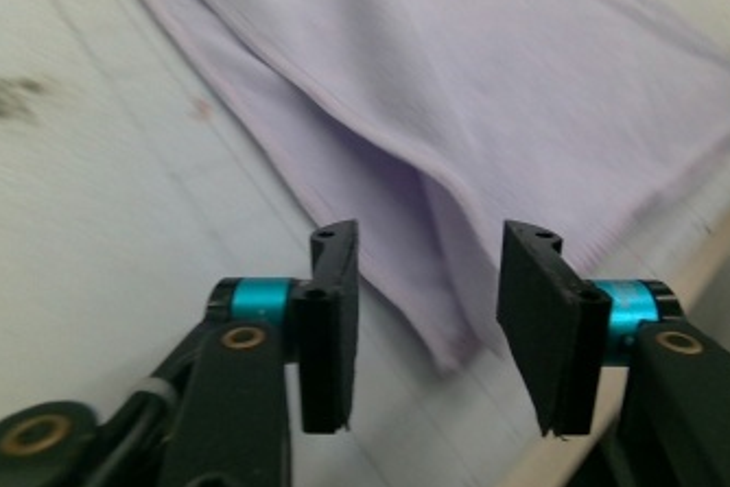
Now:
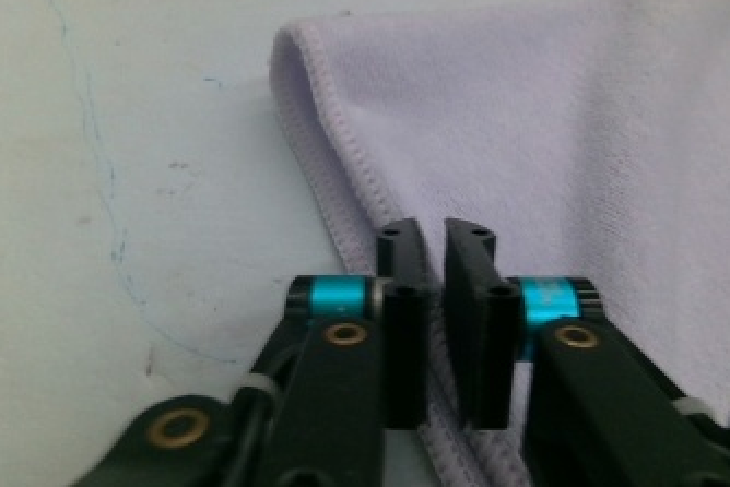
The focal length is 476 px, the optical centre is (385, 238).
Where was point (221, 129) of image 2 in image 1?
out of view
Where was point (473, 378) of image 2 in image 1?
on the gripper
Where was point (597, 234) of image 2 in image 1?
out of view
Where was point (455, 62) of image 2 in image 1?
out of view
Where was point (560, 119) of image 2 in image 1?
out of view
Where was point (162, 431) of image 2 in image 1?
on the gripper
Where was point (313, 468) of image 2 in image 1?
on the gripper
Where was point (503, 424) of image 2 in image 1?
on the gripper
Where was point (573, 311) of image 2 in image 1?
on the gripper
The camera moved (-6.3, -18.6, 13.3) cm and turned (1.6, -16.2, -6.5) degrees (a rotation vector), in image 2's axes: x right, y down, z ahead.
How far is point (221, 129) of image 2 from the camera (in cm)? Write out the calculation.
In image 1: out of view, so can't triangulate
Depth by eye: about 13.7 cm
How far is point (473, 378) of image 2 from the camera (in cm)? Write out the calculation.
In image 1: it moves with the camera, so can't triangulate
Depth by eye: about 7.8 cm
